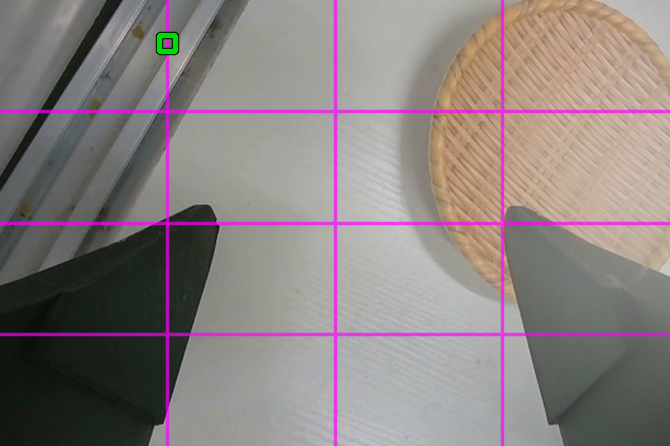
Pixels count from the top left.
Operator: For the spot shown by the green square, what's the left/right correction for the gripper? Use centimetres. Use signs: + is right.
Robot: -10.8
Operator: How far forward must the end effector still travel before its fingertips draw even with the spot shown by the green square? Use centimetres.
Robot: 13.0
